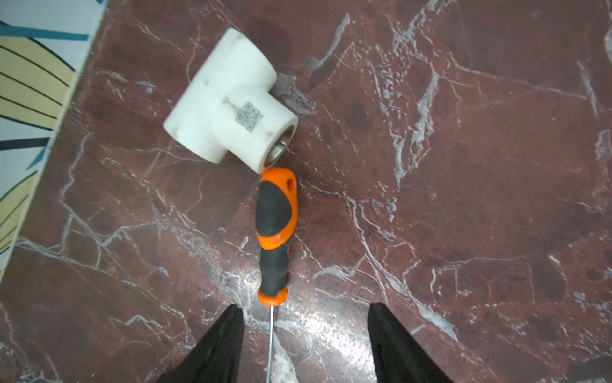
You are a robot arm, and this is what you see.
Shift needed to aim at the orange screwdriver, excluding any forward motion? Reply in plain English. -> Translate 1.6 centimeters to the left and 3.0 centimeters up.
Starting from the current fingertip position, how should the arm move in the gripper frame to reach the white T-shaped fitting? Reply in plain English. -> Travel 4.0 centimeters to the left, 7.1 centimeters up and 5.0 centimeters forward.
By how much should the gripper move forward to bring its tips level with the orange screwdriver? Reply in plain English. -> Close to 4.5 centimeters.
